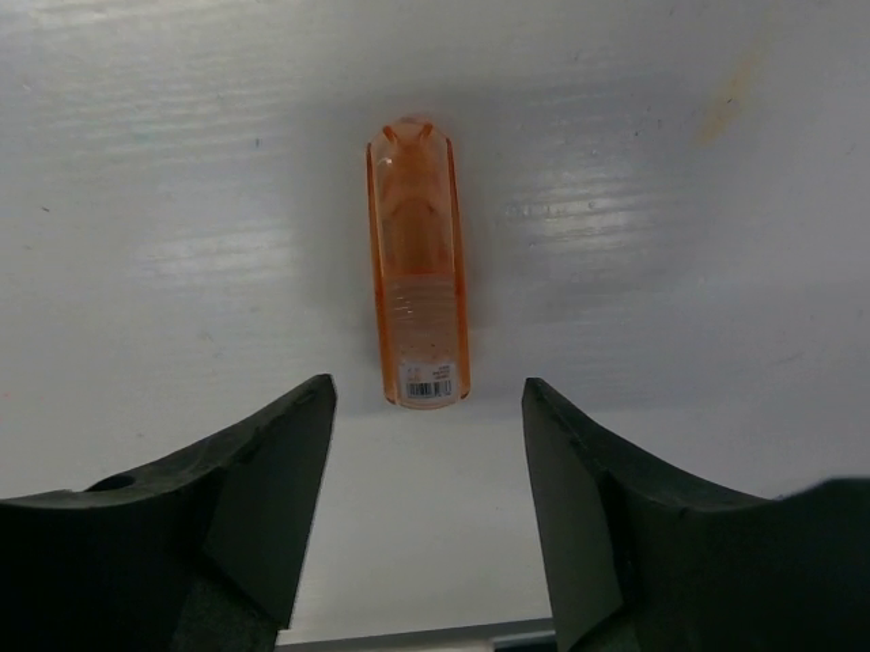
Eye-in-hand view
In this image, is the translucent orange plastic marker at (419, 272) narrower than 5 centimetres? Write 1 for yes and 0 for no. 1
